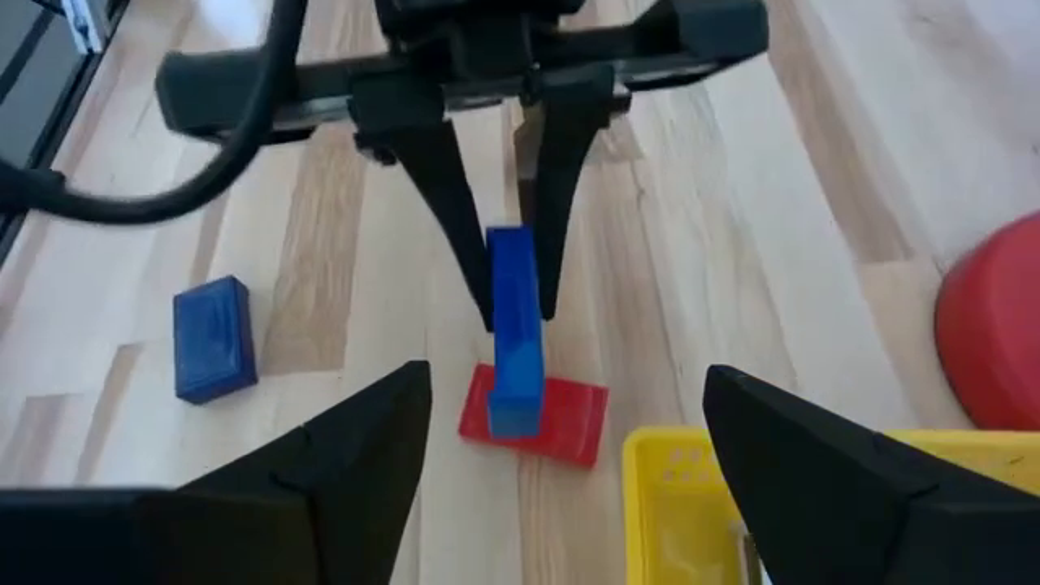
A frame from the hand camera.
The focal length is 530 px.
Considering the gripper fingers open to 60 millimeters, is the blue block at x=215, y=358 too wide to fit between them? (yes/no)
=> no
To get the yellow tray at x=680, y=509 over to the blue block at x=215, y=358, would it have to go right or left in the image?
=> left
Which way along the image's horizontal axis does the blue block at x=215, y=358 need to go to meet the red block at x=564, y=441? Reply with left or right.
=> right
Take the blue block at x=215, y=358 as the reference point: in the frame, is the yellow tray at x=680, y=509 up or down from it?
=> down
